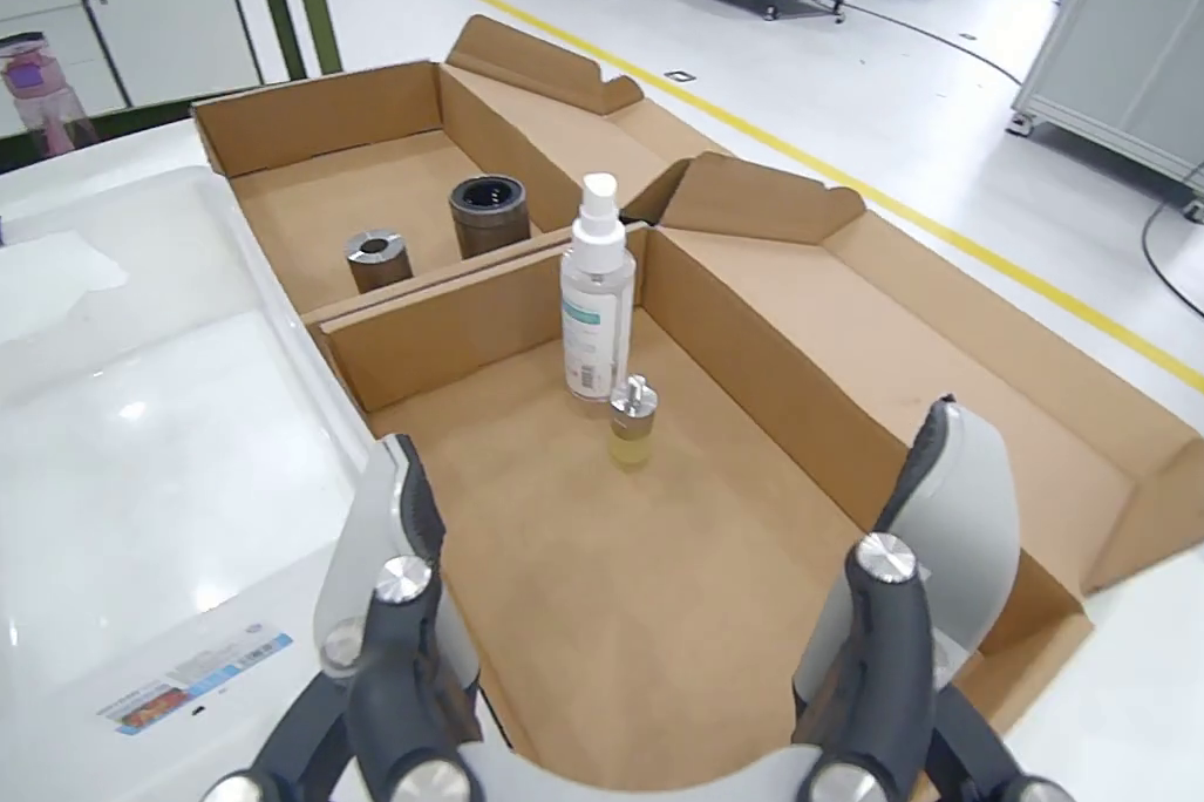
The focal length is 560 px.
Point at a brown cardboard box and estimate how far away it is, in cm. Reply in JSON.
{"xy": [322, 161], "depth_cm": 50.7}
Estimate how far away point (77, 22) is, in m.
1.281
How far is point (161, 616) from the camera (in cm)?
25.9
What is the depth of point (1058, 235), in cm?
185.8
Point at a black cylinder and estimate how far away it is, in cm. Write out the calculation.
Location: (489, 209)
Opposite edges: (453, 221), (527, 207)
Apparent span = √((527 - 453)² + (221 - 207)²) = 75 px
Physical span ≈ 4.9 cm
Distance = focal length · physical span / apparent span = 560 · 4.9 / 75 = 36.6 cm
